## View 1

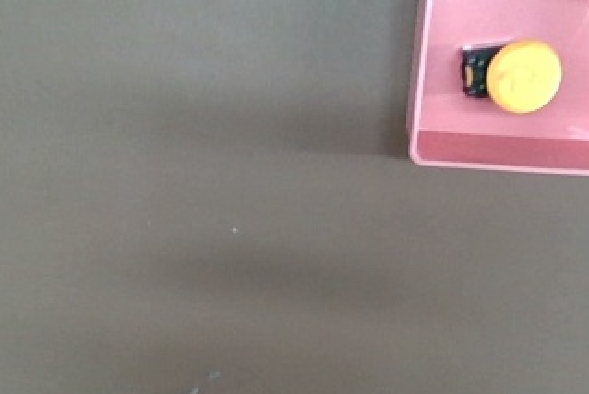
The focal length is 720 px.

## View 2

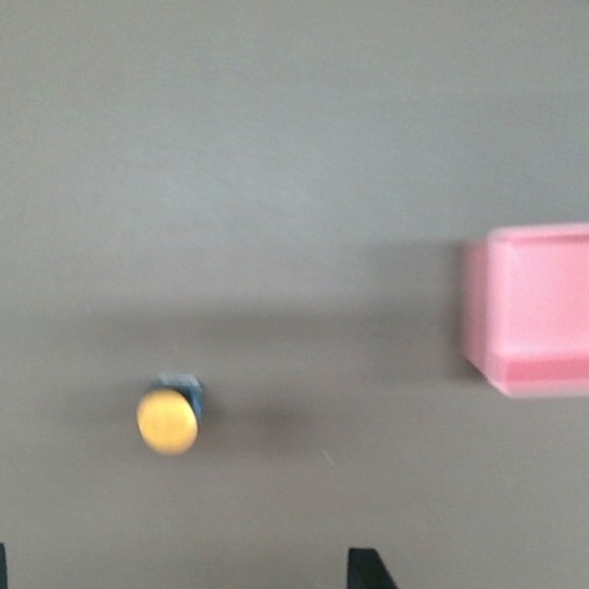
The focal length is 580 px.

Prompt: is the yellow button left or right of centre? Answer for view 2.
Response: left

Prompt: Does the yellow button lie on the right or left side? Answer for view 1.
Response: right

